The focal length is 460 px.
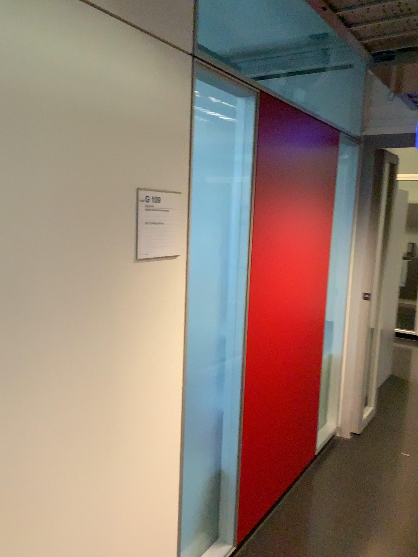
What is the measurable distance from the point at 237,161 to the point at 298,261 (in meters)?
0.74

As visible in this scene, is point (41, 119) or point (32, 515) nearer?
point (41, 119)

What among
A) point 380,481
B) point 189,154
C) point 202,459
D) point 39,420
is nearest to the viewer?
point 39,420

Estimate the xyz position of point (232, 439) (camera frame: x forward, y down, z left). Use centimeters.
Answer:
(217, 78, -12)

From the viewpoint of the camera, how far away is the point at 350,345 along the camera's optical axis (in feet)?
10.9

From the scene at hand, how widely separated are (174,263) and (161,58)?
0.63 meters

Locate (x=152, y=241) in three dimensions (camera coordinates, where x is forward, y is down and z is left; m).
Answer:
(1.43, -0.10, 0.17)

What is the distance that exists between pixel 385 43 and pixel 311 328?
5.08ft

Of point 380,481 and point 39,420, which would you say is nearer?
point 39,420

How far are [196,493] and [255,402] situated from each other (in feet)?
1.63

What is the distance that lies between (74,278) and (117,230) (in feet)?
0.65

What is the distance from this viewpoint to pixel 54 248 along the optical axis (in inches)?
44.7

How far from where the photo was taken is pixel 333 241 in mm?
3084

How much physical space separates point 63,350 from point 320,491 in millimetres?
2179

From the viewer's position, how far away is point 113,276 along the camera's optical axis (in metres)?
1.32

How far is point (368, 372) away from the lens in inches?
146

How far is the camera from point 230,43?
3.54 metres

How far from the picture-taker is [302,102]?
336cm

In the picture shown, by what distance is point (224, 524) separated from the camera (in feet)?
7.38

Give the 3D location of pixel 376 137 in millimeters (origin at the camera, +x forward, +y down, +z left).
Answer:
(3102, -906, -1127)

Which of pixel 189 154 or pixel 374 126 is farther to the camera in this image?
pixel 374 126

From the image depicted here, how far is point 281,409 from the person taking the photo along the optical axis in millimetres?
2518

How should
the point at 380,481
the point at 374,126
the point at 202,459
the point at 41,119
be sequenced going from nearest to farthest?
the point at 41,119 → the point at 202,459 → the point at 380,481 → the point at 374,126
